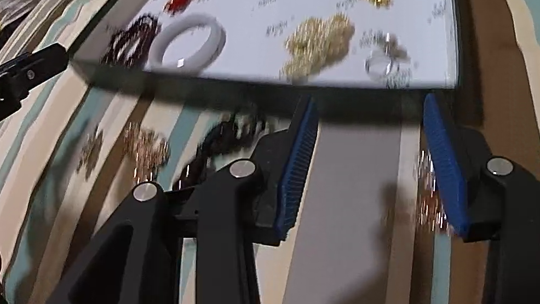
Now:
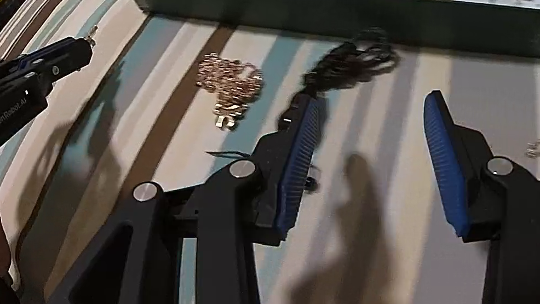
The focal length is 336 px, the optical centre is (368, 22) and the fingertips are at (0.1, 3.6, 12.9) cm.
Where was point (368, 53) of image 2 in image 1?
[243, 129]
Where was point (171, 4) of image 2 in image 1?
[104, 79]
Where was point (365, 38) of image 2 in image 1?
[244, 113]
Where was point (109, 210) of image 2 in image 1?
[65, 257]
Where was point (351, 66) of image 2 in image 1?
[229, 141]
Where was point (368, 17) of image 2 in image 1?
[250, 92]
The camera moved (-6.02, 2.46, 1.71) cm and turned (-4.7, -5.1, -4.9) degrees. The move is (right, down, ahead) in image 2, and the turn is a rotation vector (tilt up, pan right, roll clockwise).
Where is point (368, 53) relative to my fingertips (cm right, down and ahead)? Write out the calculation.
In image 1: (243, 129)
Lens distortion: too large to triangulate
Depth ~ 17.2 cm
Right of the camera = (x - centre x) * depth / focal length = (368 - 368) * 17.2 / 336 = 0.0 cm
Down from the camera = (y - centre y) * depth / focal length = (53 - 22) * 17.2 / 336 = 1.6 cm
Offset = (right, down, depth) - fingertips = (0.0, 1.6, 17.2) - (0.1, 3.6, 12.9) = (-0.1, -2.0, 4.3) cm
Between the fingers? no
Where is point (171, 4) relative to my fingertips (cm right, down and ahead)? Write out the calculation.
In image 1: (104, 79)
Lens distortion: too large to triangulate
Depth ~ 21.8 cm
Right of the camera ~ -14.5 cm
Down from the camera ~ -1.3 cm
Offset = (right, down, depth) - fingertips = (-14.5, -1.3, 21.8) - (0.1, 3.6, 12.9) = (-14.6, -4.9, 8.9) cm
Between the fingers? no
